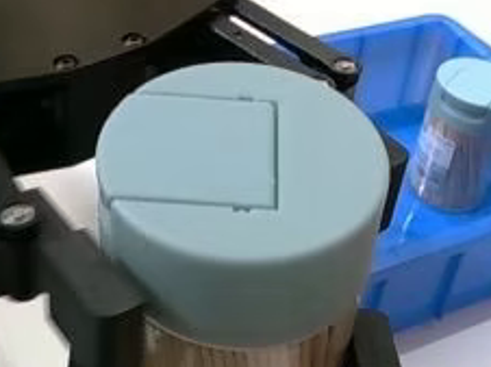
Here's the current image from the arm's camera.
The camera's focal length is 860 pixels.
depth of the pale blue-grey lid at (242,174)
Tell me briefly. Estimated at 12.9 centimeters.
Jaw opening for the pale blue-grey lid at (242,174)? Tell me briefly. Something like 4.2 centimeters.
